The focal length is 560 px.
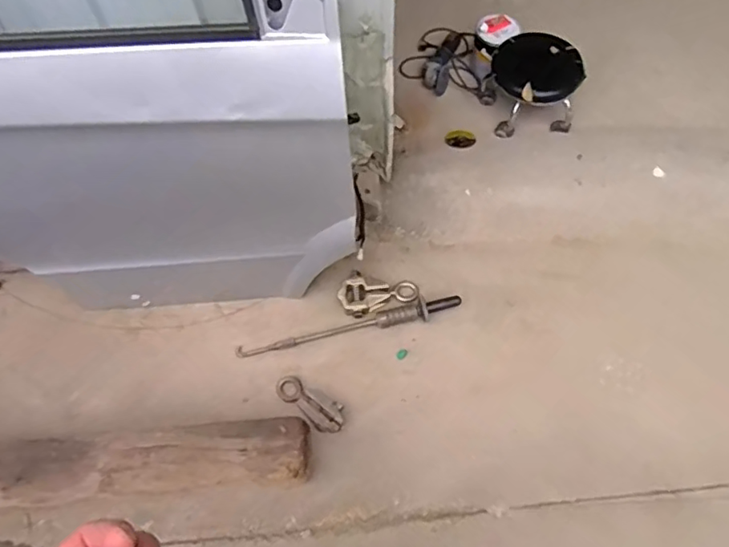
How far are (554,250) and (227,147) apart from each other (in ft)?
2.997

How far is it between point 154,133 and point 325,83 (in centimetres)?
34.5

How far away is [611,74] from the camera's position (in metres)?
1.785

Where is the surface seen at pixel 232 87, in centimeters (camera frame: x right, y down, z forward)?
(-24.1, -34.2, 105.3)

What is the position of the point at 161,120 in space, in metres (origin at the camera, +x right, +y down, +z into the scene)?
(-0.381, -0.289, 1.090)

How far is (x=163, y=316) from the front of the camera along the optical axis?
1510 millimetres

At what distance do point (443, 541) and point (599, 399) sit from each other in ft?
1.689

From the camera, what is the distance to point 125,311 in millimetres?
1512

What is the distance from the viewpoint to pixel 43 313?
1526 millimetres

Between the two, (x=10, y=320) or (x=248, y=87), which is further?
(x=10, y=320)

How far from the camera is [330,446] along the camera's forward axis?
1331mm

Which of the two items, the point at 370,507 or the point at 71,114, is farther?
the point at 370,507

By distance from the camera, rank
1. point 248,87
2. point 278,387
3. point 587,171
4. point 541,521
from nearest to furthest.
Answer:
1. point 248,87
2. point 541,521
3. point 278,387
4. point 587,171

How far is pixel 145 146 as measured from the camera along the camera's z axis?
1134 millimetres

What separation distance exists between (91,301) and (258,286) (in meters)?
0.442

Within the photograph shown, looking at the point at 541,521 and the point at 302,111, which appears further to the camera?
the point at 541,521

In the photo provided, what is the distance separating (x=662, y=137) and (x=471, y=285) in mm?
766

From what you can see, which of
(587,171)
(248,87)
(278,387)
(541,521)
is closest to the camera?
(248,87)

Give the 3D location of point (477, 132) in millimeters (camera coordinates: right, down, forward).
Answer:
(353, -438, 1727)

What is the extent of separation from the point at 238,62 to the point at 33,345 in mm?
942

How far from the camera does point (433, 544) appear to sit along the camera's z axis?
123.3cm

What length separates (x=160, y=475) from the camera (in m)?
1.219

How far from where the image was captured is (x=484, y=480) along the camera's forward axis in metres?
1.283
